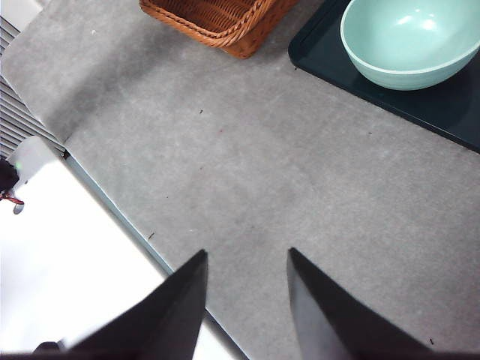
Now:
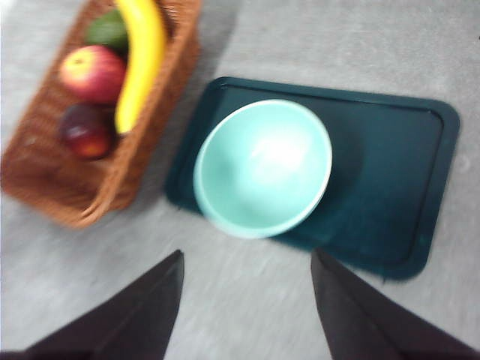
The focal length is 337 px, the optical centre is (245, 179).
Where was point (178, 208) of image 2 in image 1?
[295, 68]
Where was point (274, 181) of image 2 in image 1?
[405, 58]
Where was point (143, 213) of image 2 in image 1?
[261, 65]
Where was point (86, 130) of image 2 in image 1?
out of view
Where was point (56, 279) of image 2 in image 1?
[165, 104]
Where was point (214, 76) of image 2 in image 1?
out of view
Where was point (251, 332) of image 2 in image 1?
[341, 179]
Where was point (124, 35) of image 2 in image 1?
out of view
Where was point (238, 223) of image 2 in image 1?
[372, 67]
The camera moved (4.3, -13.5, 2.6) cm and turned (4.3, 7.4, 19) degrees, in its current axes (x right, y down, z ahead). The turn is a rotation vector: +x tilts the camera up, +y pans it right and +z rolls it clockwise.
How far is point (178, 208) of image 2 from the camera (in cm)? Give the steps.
In image 1: (295, 68)
Lens distortion: small
Corrected for the turn = (295, 68) rotated by (-4.3, -7.4, -19) degrees = (218, 93)
Parallax in y = 93 - 208 = -115 px
Pixels from centre = 93 - 179 = -86 px
Depth = (focal length · move down - pixels from centre · move ahead) / parallax = (337 · (-13.5) - (-86) · 2.6) / (-115) = (-4549.5 - (-223.6)) / (-115) = -4325.9 / (-115) = 37.6 cm
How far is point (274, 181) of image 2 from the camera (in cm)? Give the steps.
In image 1: (405, 58)
Lens distortion: small
Corrected for the turn = (405, 58) rotated by (-4.3, -7.4, -19) degrees = (312, 55)
Parallax in y = 55 - 181 = -126 px
Pixels from centre = 55 - 179 = -124 px
Depth = (focal length · move down - pixels from centre · move ahead) / parallax = (337 · (-13.5) - (-124) · 2.6) / (-126) = (-4549.5 - (-322.4)) / (-126) = -4227.1 / (-126) = 33.5 cm
